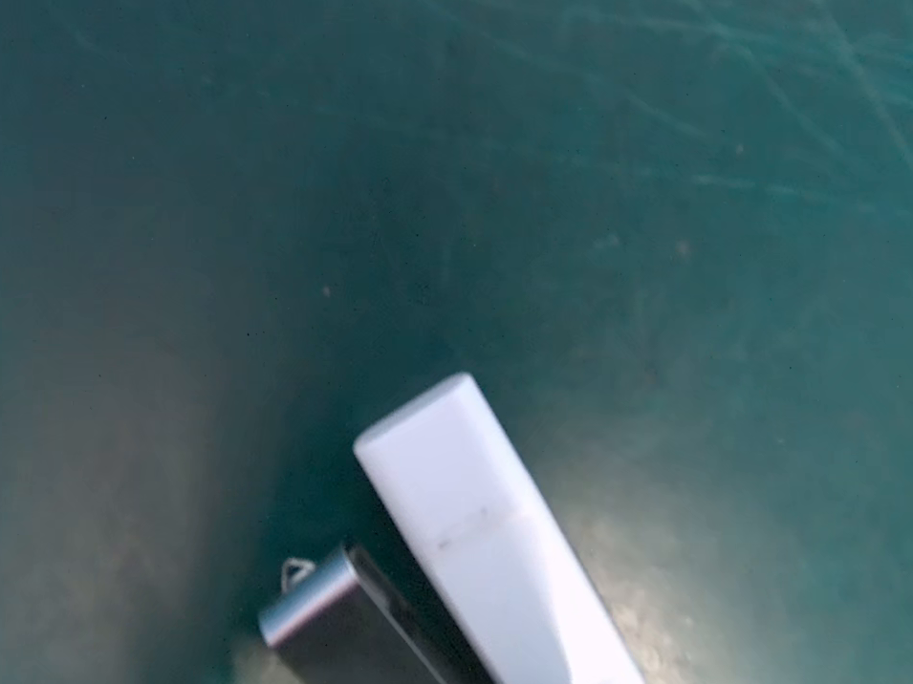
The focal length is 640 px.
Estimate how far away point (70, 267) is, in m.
0.089
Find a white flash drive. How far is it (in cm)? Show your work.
Pixel: (441, 461)
Edge pixels: (445, 602), (562, 533)
Size in the image = √((562 − 445)² + (602 − 533)²) = 136 px
Real size ≈ 1.9 cm
Depth = focal length × real size / size in the image = 640 × 1.9 / 136 = 8.9 cm
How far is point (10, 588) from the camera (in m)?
0.099
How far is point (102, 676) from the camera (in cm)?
10.3
